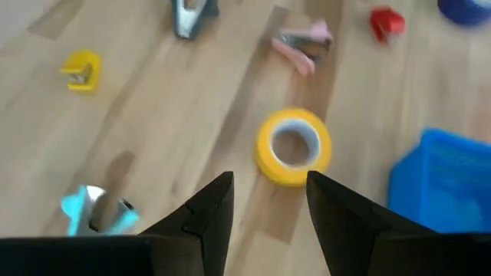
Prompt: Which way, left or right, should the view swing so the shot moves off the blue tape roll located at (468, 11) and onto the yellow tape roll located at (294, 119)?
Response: left

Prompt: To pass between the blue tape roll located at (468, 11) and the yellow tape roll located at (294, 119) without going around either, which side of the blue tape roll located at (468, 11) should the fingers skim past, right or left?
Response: left

